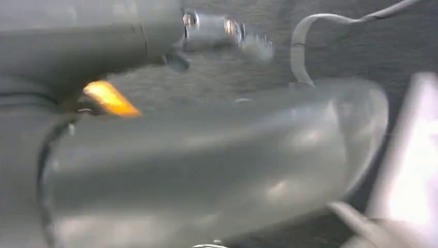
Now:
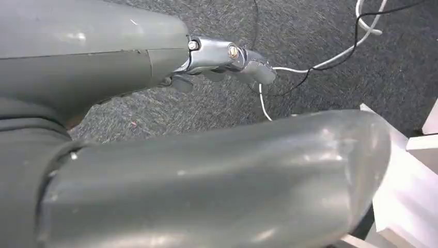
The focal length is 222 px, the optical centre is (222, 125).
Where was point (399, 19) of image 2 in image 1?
out of view
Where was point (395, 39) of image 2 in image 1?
out of view
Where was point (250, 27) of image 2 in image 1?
out of view
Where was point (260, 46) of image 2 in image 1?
out of view
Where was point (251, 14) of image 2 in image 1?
out of view
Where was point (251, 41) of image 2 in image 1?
out of view
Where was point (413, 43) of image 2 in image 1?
out of view
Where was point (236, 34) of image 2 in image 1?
out of view
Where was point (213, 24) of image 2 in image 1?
out of view
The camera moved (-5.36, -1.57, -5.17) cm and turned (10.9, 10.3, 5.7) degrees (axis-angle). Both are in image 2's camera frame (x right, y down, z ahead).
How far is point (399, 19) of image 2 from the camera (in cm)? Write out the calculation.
Match in image 1: out of view, so can't triangulate
Estimated depth ≈ 93.1 cm
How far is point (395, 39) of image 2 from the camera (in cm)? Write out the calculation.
Match in image 1: out of view, so can't triangulate
Estimated depth ≈ 92.4 cm
